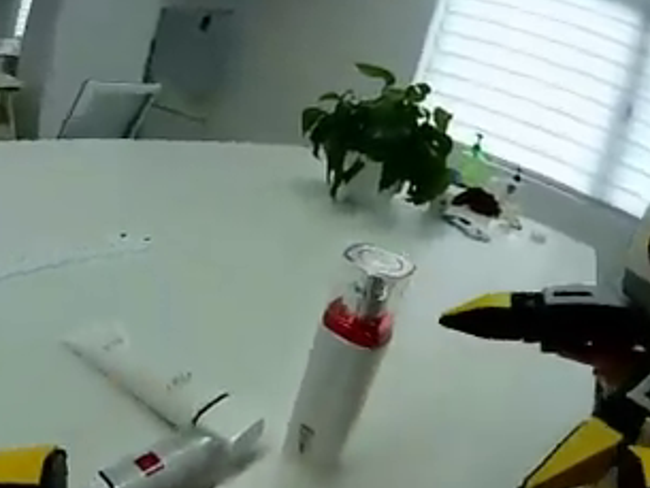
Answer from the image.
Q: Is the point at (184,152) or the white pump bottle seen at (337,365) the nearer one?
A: The white pump bottle seen at (337,365)
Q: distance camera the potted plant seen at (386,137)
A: 950 mm
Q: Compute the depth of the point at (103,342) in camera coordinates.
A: 363 mm
